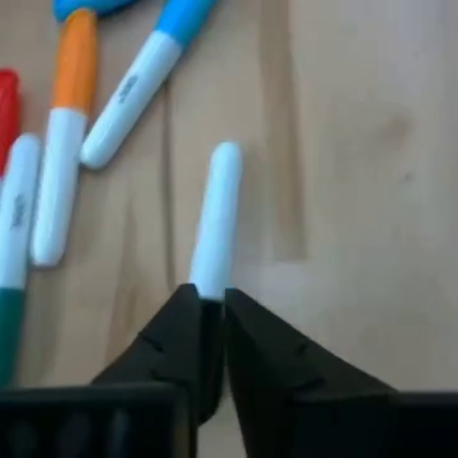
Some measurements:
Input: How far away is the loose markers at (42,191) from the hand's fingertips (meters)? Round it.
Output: 0.06 meters
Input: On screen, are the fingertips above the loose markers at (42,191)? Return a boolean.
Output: False
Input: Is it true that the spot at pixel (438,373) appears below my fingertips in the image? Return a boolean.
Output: True
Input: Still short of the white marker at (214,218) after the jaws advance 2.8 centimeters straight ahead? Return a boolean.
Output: False
